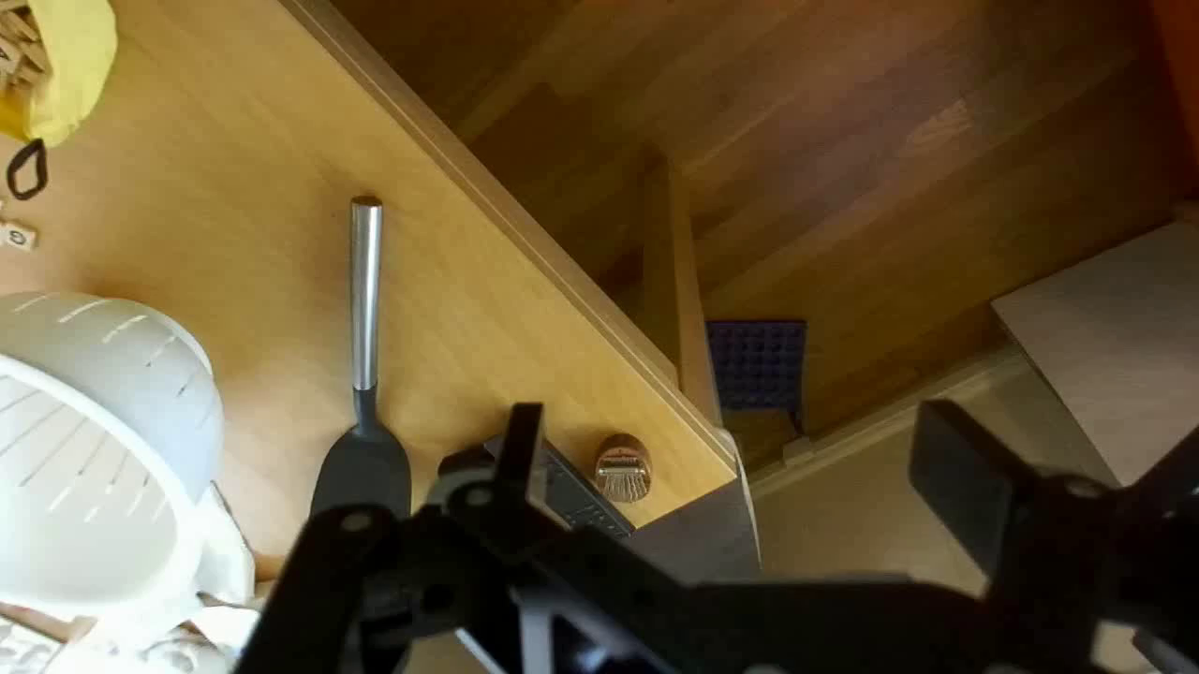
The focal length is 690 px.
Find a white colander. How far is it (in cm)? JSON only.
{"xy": [110, 401], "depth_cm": 43.5}
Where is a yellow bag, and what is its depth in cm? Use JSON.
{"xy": [43, 113], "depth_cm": 41.2}
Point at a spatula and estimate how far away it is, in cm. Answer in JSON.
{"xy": [363, 471], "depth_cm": 63.6}
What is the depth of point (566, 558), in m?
0.093
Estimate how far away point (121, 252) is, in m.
0.538
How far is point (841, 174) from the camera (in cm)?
128.4
